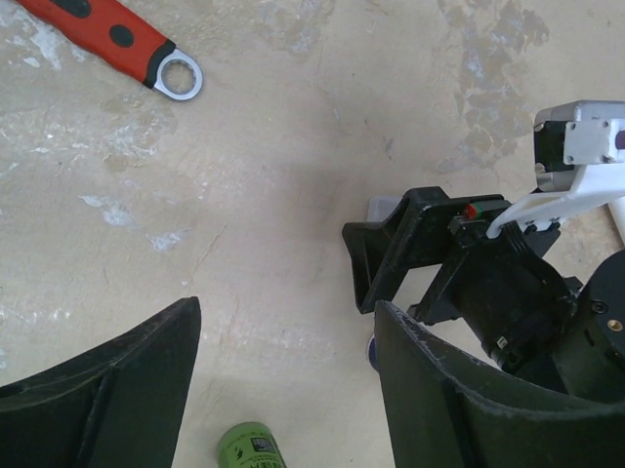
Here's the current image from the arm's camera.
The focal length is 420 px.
quick q: the red-handled wrench @ (117, 39) farther from cam than pixel (559, 174)? Answer: Yes
Which would the camera see as farther away: the green bottle @ (251, 447) or pixel (20, 48)? Answer: Depth comparison of the green bottle @ (251, 447) and pixel (20, 48): the farther is the green bottle @ (251, 447).
Distance of pixel (97, 355) from camera < 2 inches? Answer: No
Depth reading at pixel (315, 161)? Answer: The camera is separated from pixel (315, 161) by 13.1 inches.
distance camera pixel (608, 118) Answer: The z-distance from the camera to pixel (608, 118) is 6.9 inches.
